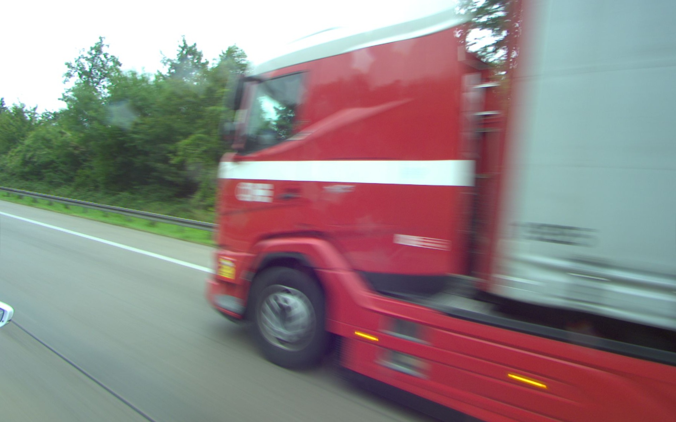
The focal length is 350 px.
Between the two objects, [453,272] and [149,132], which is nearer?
[453,272]

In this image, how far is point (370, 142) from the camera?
10.1 feet

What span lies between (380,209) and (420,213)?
35 centimetres

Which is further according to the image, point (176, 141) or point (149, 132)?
point (176, 141)

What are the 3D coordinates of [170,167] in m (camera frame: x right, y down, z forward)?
(-10.39, -3.14, 21.36)

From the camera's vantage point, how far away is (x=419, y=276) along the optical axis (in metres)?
2.79

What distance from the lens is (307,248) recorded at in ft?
11.1

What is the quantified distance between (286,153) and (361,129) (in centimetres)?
89

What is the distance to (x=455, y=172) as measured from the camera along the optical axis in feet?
8.93

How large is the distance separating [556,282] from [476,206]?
72 cm

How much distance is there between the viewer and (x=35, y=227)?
11.4 metres

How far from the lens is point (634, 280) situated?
2102mm

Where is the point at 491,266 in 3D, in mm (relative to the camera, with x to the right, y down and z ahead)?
(1103, 318, 2523)

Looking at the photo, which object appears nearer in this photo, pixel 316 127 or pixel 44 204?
pixel 316 127

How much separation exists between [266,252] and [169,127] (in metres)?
20.4

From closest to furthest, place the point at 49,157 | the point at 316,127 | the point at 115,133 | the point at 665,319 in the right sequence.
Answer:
the point at 665,319 < the point at 316,127 < the point at 115,133 < the point at 49,157

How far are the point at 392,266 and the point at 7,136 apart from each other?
5214 centimetres

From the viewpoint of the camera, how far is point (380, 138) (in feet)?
9.93

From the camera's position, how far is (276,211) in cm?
363

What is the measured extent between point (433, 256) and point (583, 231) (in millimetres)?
997

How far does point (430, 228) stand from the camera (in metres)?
2.76

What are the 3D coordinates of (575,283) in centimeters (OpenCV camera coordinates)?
(154, 40, 226)

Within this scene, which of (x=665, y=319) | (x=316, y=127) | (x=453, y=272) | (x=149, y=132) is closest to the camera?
(x=665, y=319)
